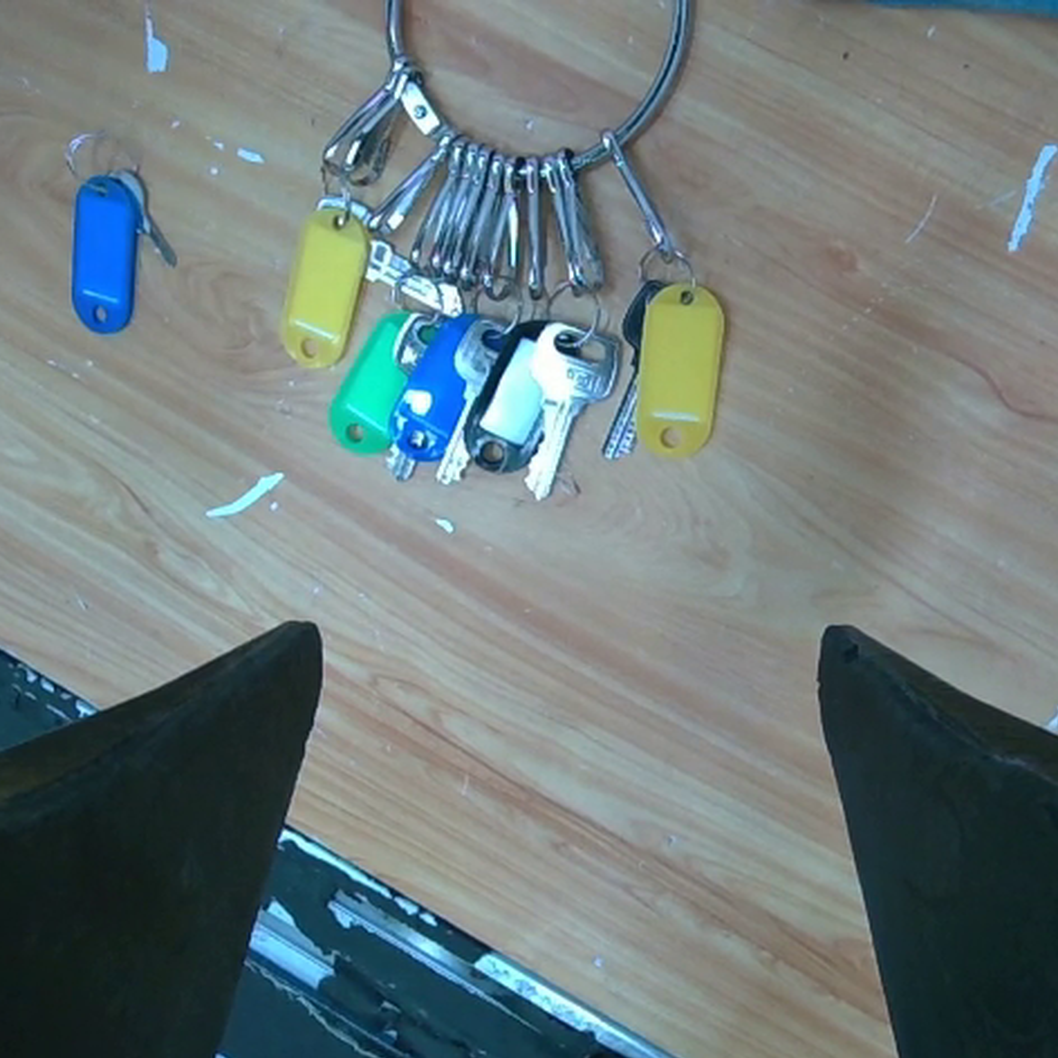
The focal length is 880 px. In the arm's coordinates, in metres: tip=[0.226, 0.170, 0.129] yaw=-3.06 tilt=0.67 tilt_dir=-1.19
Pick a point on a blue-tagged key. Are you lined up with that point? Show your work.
Blue-tagged key: pixel (433, 402)
Where the gripper would land if lowered vertically: (667, 510)
Error right in the image ≈ -0.071 m
Error up in the image ≈ 0.031 m
Image right, in the arm's axes = (cos(yaw), sin(yaw)) = (cos(-3.06), sin(-3.06)) = (-0.997, -0.082)
Image up, in the arm's axes = (-sin(yaw), cos(yaw)) = (0.082, -0.997)
Move = error right × image right + error up × image up = -0.071 × (-0.997, -0.082) + 0.031 × (0.082, -0.997) = (0.073, -0.025) m
Goal = tip + move = (0.226, 0.170) + (0.073, -0.025) = (0.299, 0.145) m
Distance to move = √(0.073² + (-0.025)²) = 0.077 m
Lined up (within 0.02 m)? 0.077 ≥ 0.02, so no
